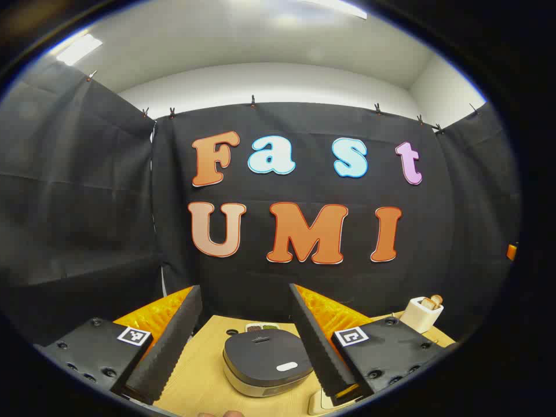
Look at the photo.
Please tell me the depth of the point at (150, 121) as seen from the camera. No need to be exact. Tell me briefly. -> Depth: 0.82m.
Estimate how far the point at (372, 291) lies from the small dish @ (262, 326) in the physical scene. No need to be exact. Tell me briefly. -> It's about 0.57m.
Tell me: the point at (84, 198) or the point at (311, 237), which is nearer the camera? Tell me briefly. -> Closer: the point at (84, 198)
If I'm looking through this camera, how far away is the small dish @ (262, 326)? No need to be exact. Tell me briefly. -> Somewhere near 0.70m.
